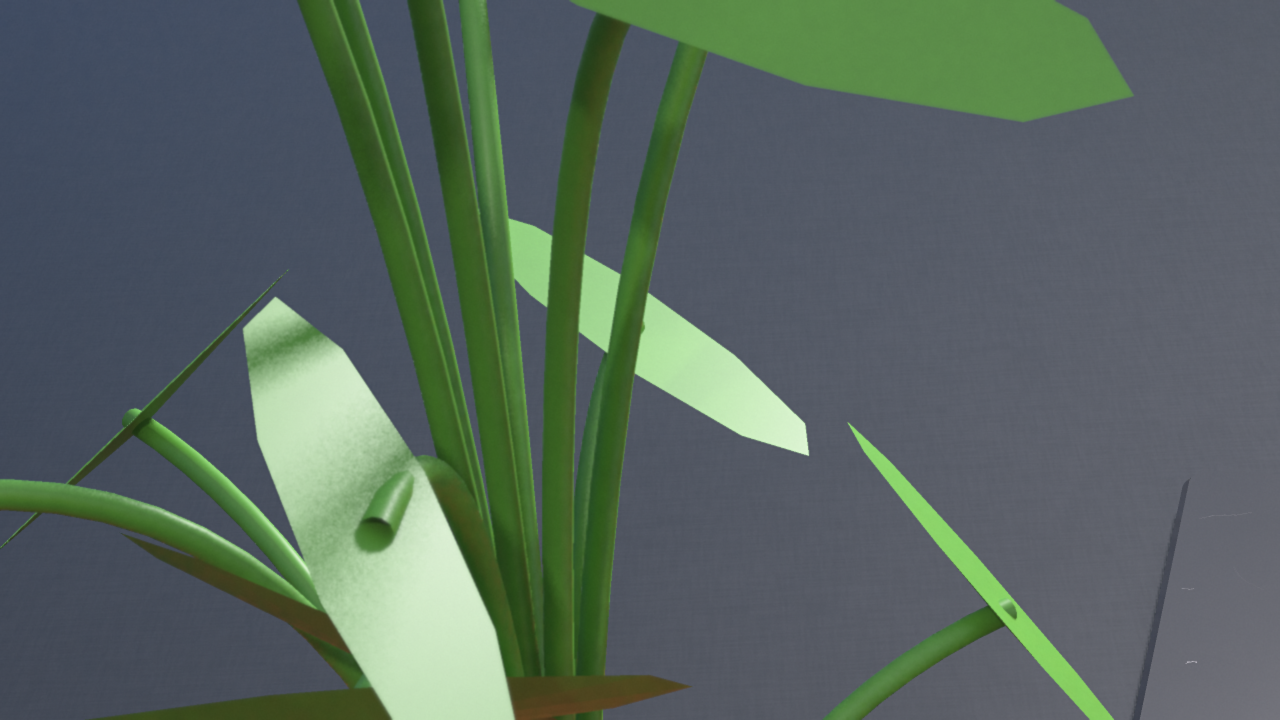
how far away is the spot at pixel (703,419) from the camera in this shot
In inches, please.
Answer: 39.3
Which is the more distant of the spot at pixel (1240,175) and the spot at pixel (908,63)?
Answer: spot at pixel (1240,175)
Depth comparison between the spot at pixel (1090,188) and the spot at pixel (1238,369): which is farther?
Answer: spot at pixel (1090,188)
Which sits closer to the camera, the spot at pixel (580,506) or the spot at pixel (1199,360), in this frame?
Answer: spot at pixel (580,506)
